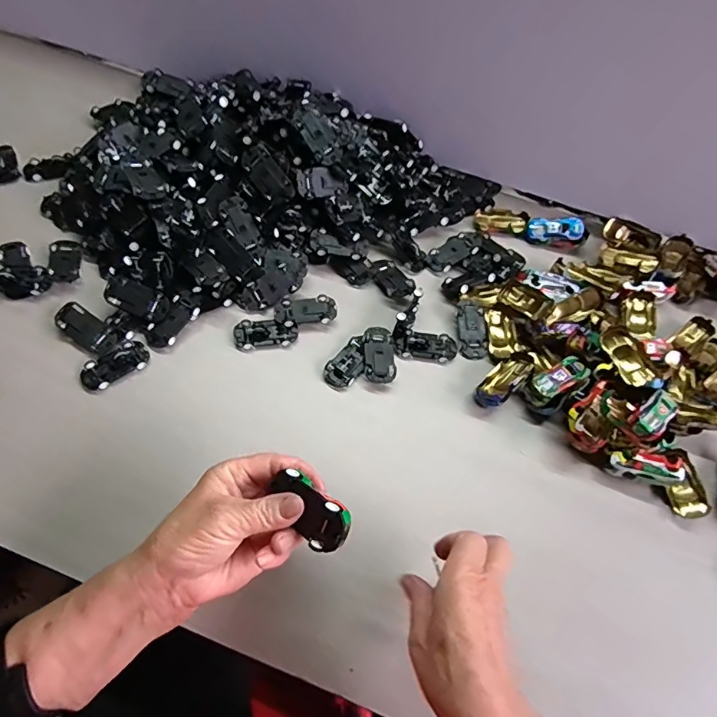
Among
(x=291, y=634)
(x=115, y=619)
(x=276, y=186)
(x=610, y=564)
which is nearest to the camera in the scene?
(x=115, y=619)

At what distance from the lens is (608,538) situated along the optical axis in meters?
0.435

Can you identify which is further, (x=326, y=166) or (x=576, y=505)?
(x=326, y=166)

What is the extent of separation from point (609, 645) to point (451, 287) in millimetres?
371

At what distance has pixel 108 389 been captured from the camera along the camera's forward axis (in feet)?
1.469

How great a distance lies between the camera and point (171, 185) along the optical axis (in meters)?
0.500

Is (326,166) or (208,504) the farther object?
(326,166)

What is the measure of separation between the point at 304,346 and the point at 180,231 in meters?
0.165

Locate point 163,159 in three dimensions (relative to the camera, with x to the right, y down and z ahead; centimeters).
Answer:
(-20.5, -20.7, 51.1)

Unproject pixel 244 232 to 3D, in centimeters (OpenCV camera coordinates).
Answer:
(-12.1, -13.1, 51.2)

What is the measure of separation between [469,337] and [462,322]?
0.018m

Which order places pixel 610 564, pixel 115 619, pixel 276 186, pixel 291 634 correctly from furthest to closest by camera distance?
1. pixel 276 186
2. pixel 610 564
3. pixel 291 634
4. pixel 115 619

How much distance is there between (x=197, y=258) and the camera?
1.645 ft

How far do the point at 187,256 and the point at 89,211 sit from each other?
122mm

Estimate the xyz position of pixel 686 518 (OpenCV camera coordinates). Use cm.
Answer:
(29.5, 14.5, 44.3)

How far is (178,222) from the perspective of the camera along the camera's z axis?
472mm

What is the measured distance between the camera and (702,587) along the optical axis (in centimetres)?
41.7

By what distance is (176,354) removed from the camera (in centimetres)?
47.5

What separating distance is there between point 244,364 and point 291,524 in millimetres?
220

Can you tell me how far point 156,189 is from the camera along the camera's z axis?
0.477 meters

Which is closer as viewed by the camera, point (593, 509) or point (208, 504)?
point (208, 504)

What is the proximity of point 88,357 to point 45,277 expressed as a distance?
0.103 meters

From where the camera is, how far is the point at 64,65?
65.8 cm
